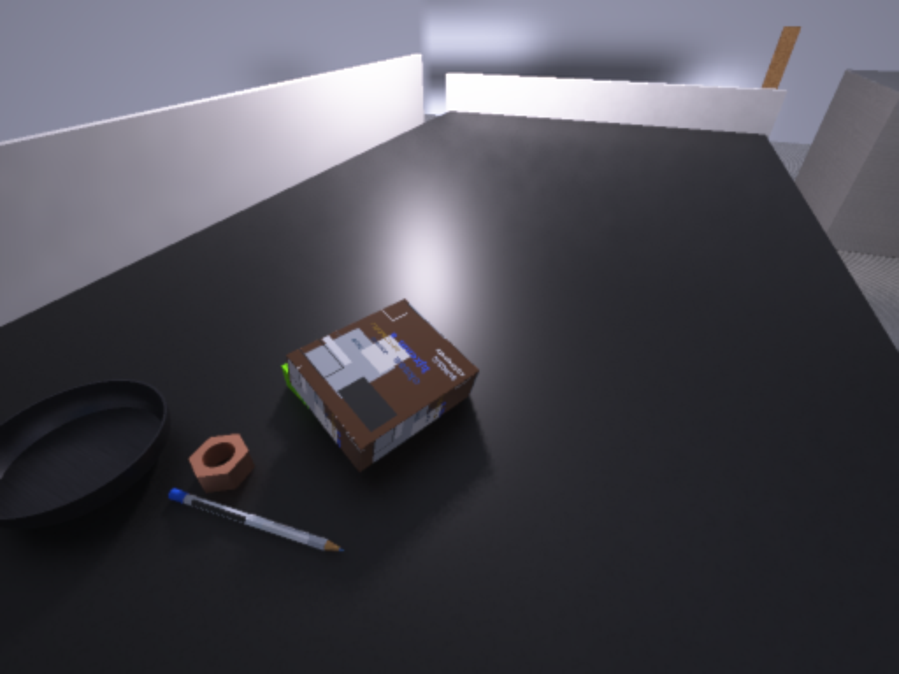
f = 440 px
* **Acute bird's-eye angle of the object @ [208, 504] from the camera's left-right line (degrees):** 18
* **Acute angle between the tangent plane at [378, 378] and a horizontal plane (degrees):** 16
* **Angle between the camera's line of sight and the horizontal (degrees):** 37
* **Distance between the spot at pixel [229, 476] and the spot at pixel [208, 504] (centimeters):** 2
